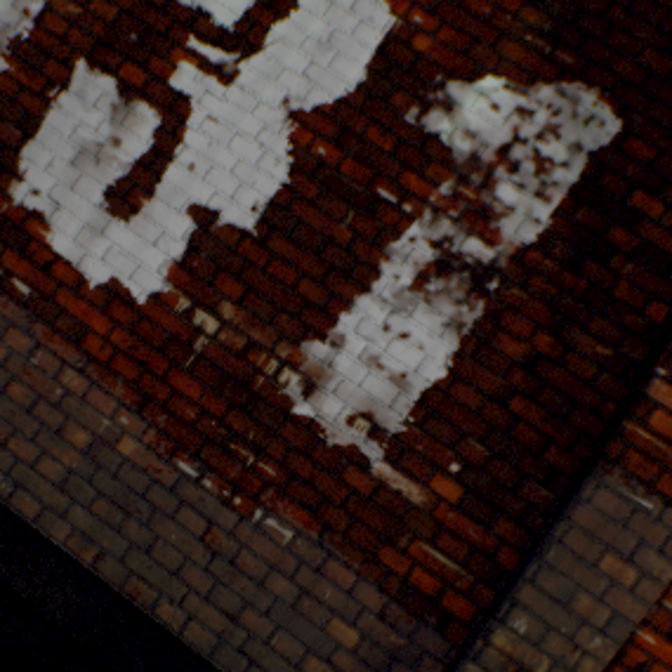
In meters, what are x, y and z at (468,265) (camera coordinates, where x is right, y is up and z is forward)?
(0.54, 0.27, 3.40)

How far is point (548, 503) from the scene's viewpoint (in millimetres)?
3139

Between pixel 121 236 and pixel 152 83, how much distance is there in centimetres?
73

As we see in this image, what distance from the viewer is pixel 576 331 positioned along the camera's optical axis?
3.34m

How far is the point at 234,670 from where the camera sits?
291 centimetres

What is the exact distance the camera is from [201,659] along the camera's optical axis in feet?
9.41

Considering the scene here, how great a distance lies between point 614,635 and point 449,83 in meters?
2.41

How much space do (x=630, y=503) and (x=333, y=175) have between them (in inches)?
72.1

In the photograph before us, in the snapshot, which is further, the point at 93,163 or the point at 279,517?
the point at 93,163

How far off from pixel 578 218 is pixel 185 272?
170 centimetres

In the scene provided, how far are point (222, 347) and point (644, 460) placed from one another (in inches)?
68.4

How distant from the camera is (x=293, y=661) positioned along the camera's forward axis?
293cm

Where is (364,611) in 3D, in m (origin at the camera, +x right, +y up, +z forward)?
(0.12, -1.14, 2.99)

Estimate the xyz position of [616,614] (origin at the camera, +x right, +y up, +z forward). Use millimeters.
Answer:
(1046, -1056, 2842)

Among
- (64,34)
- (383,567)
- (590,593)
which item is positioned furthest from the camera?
(64,34)

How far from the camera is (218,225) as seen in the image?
11.2ft

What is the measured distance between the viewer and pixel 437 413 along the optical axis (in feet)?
10.6

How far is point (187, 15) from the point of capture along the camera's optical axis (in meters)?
3.68

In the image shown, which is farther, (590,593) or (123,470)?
(123,470)

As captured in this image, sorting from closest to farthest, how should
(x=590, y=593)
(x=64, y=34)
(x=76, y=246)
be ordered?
(x=590, y=593) → (x=76, y=246) → (x=64, y=34)

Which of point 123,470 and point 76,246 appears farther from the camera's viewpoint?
point 76,246

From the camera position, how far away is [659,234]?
3.46 metres

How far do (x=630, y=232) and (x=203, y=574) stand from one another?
230 centimetres
